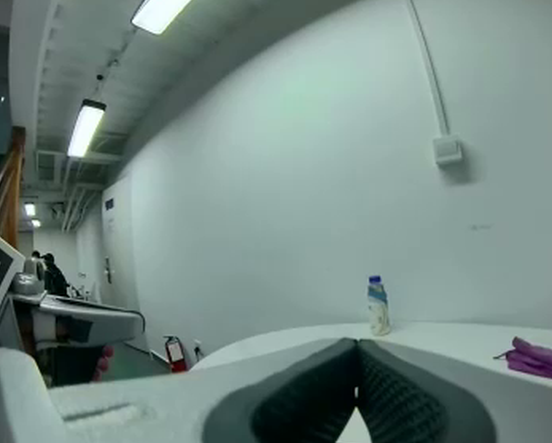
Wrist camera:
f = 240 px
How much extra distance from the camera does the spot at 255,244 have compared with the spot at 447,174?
Approximately 24.3 in
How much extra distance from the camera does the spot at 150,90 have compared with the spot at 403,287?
Approximately 53.4 in
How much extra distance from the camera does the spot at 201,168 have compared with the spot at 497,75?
Approximately 43.9 in
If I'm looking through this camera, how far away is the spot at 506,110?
Approximately 19.4 in
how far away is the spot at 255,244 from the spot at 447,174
Approximately 37.2 in
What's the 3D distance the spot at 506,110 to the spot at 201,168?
Approximately 65.0 in
